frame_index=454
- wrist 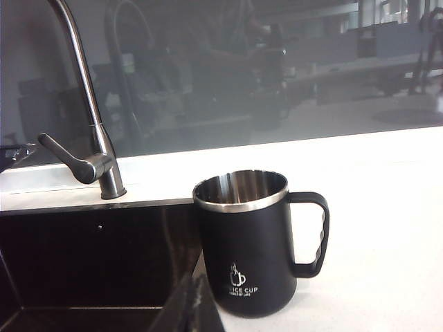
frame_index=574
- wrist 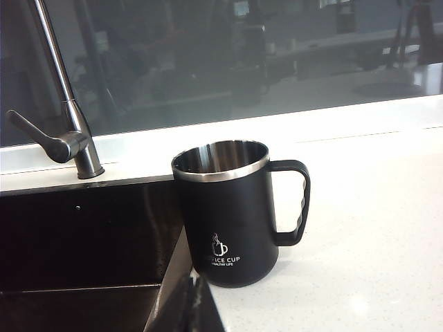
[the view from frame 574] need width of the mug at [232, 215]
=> 108 mm.
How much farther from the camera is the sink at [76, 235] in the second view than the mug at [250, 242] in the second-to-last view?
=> 304 mm.
